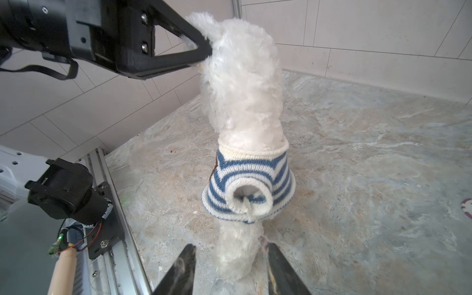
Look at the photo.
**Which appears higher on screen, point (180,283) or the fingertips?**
The fingertips are higher in the photo.

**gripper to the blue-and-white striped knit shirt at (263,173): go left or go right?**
Right!

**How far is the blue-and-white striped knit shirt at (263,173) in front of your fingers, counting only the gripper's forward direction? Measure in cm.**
Estimated 8.3cm.

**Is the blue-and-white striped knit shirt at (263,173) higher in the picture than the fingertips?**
Yes.

